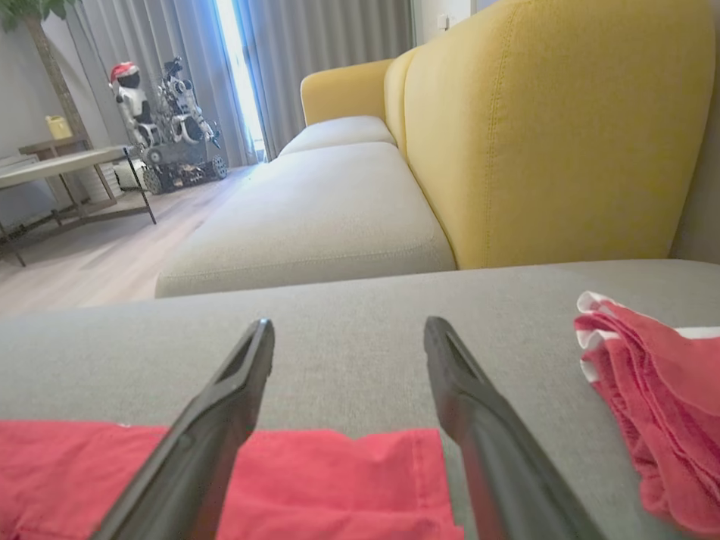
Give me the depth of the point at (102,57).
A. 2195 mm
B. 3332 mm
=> B. 3332 mm
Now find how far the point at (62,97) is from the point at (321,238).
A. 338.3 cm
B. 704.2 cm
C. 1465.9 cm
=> A. 338.3 cm
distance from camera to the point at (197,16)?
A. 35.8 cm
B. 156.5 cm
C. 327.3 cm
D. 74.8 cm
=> C. 327.3 cm
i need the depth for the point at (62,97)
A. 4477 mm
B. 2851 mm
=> B. 2851 mm
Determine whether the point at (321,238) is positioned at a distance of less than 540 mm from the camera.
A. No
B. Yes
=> A. No
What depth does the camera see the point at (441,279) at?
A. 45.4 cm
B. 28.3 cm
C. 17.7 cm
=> A. 45.4 cm
